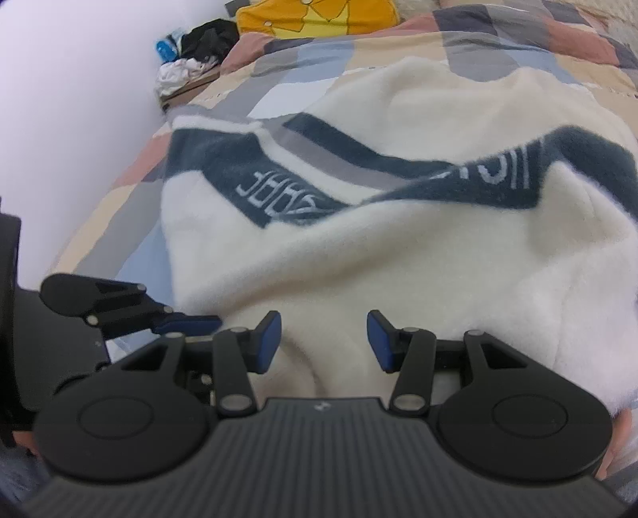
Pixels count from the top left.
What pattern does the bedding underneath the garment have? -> It has a multicoloured pattern of checks or colour blocks.
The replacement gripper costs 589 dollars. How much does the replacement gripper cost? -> The replacement gripper costs 589 dollars.
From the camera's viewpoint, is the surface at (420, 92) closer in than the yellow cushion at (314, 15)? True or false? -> True.
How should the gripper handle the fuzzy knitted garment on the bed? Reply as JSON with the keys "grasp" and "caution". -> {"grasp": "pinch a fold of the fabric gently between the jaws", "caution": "lift slowly so the knit does not snag or stretch"}
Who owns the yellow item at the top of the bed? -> Can't tell from the photo.
